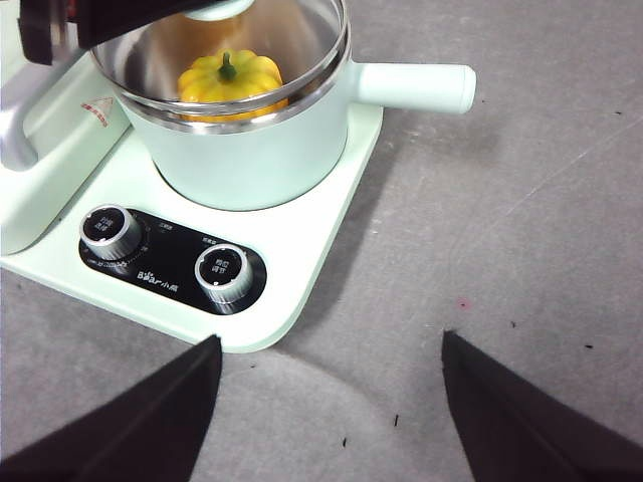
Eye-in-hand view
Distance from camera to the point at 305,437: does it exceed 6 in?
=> Yes.
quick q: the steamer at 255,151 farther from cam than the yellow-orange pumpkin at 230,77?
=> No.
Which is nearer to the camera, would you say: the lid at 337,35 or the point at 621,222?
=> The lid at 337,35.
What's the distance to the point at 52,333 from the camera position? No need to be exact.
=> About 34 cm.
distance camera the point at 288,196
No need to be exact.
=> About 32 cm.
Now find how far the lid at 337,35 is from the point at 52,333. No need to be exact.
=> About 30 cm.
